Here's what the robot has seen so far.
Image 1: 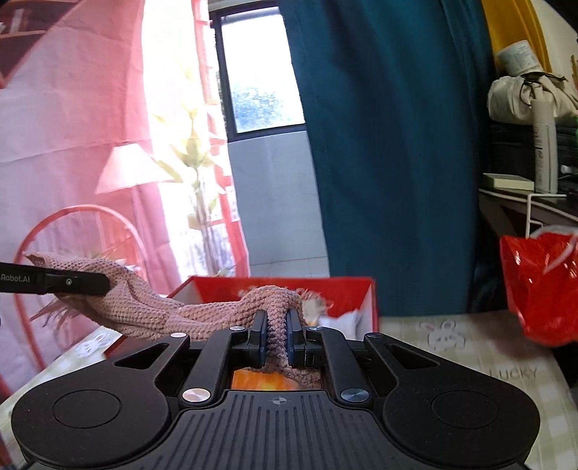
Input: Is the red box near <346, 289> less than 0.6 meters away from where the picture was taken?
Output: yes
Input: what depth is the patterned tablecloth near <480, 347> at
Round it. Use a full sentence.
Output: Relative to the camera, the patterned tablecloth near <480, 347> sits at a depth of 0.33 meters.
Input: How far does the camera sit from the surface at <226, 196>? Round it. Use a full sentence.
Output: From the viewpoint of this photo, the surface at <226, 196> is 1.06 meters away.
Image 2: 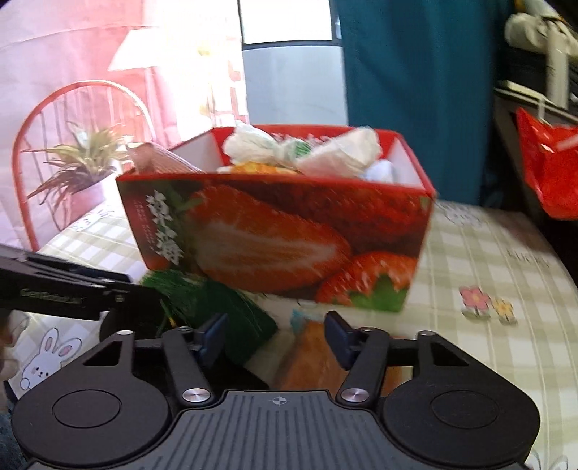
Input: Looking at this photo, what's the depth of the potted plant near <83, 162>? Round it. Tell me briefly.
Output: The potted plant near <83, 162> sits 0.47 meters from the camera.
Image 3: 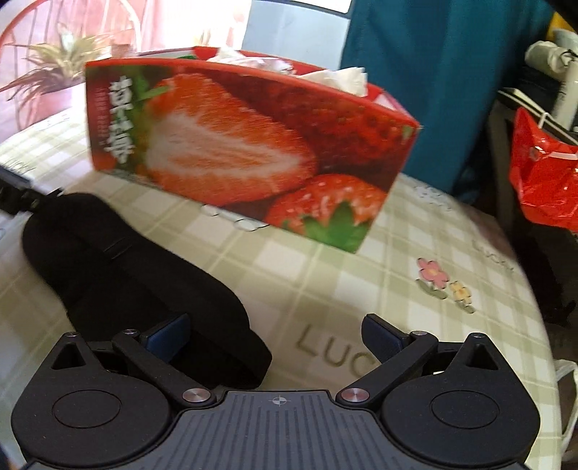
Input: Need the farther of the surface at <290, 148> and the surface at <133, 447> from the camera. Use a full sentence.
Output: In this photo, of the surface at <290, 148> and the surface at <133, 447>, the more distant one is the surface at <290, 148>.
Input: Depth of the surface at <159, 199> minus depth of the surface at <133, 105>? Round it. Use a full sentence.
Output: Compared with the surface at <133, 105>, the surface at <159, 199> is farther from the lens by 0.05 meters.
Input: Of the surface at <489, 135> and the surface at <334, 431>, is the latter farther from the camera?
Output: no
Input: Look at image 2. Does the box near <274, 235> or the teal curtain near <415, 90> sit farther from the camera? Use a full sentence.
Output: Checking the box near <274, 235> against the teal curtain near <415, 90>, the farther from the camera turns out to be the teal curtain.
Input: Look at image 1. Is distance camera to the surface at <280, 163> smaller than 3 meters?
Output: yes
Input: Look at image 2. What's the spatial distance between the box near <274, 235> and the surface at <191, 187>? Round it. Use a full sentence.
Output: Measured in 3D, the distance from the box near <274, 235> to the surface at <191, 187> is 0.08 meters.
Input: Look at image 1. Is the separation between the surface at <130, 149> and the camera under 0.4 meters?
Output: no
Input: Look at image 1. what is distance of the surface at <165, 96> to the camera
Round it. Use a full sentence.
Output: The image puts the surface at <165, 96> at a depth of 0.72 meters.
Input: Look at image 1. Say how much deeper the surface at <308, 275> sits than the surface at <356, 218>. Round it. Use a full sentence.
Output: Taking the surface at <356, 218> as the reference, the surface at <308, 275> is farther away by 1.44 meters.
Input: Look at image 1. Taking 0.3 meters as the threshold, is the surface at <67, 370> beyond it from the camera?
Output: yes
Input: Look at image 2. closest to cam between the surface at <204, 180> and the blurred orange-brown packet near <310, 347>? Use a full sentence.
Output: Between the surface at <204, 180> and the blurred orange-brown packet near <310, 347>, the one closer to the camera is the blurred orange-brown packet near <310, 347>.
